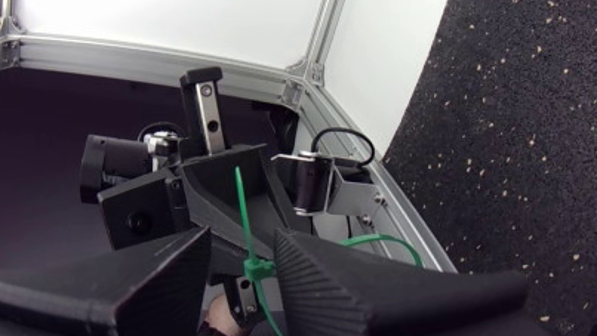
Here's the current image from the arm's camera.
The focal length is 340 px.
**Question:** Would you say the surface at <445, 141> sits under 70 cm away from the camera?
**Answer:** Yes.

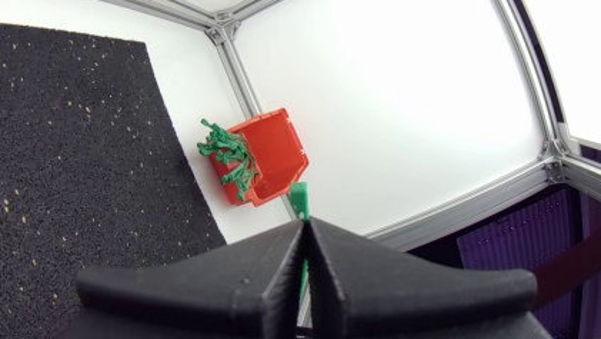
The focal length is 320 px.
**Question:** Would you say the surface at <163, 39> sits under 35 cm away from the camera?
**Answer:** No.

